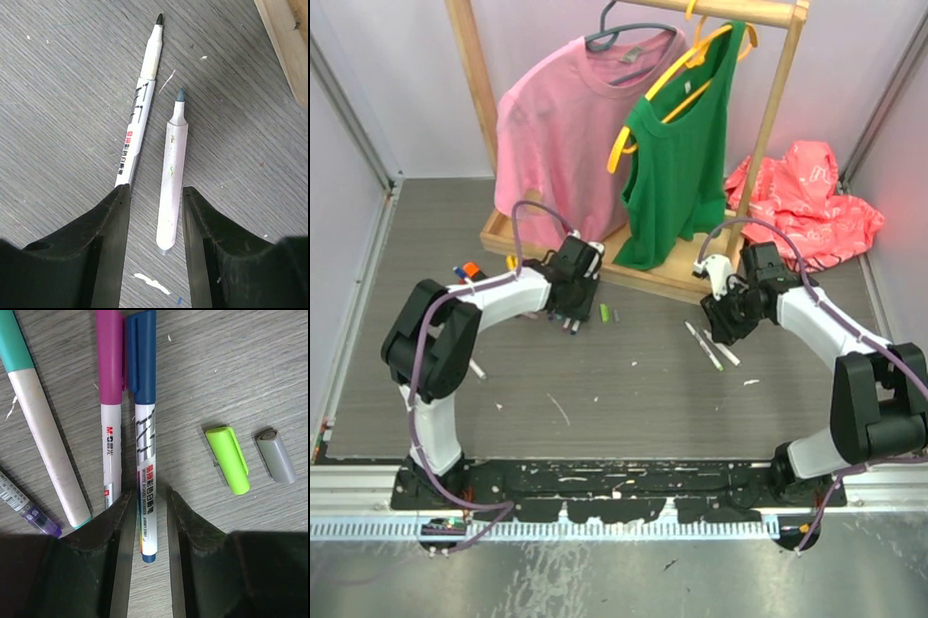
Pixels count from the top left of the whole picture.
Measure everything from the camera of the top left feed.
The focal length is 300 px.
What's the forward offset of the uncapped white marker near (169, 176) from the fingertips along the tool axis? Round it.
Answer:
1 inch.
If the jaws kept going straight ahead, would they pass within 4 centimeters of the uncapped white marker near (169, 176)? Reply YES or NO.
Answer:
YES
